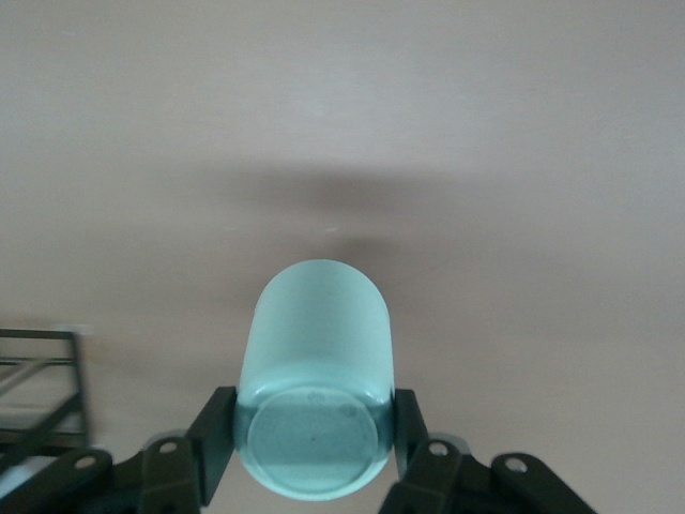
farther from lens, the surface at (174, 237) or the surface at (105, 488): surface at (174, 237)
farthest of the surface at (379, 356) and the surface at (32, 131): surface at (32, 131)
Euclidean the surface at (379, 356)–the surface at (105, 488) (cm): 9.3
depth to the surface at (14, 245) (cm): 36.0
